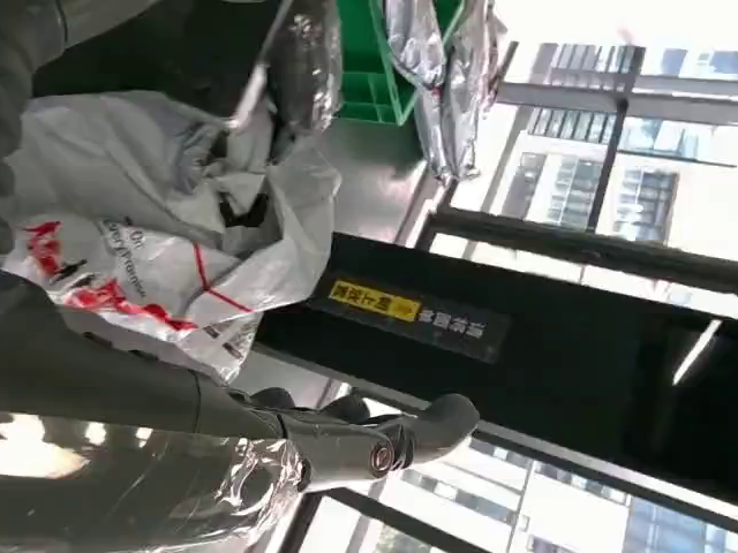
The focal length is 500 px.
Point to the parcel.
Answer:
(150,230)

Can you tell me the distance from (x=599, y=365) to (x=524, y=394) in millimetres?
64

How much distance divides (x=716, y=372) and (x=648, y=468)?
0.091m

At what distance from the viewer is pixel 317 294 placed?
51.2 cm

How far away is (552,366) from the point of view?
41.6 centimetres

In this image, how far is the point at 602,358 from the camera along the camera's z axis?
409 millimetres

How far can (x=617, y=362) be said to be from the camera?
40.4 cm

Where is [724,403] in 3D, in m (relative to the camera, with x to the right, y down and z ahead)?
(0.260, 0.093, 0.371)

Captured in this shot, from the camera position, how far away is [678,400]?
0.379 metres

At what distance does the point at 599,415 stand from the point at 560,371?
0.141ft

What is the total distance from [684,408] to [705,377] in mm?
30

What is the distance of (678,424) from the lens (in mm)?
371

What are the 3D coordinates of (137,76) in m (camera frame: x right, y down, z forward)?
(-0.179, -0.155, 0.379)

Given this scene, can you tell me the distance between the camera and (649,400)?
384mm

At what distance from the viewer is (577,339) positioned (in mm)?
422
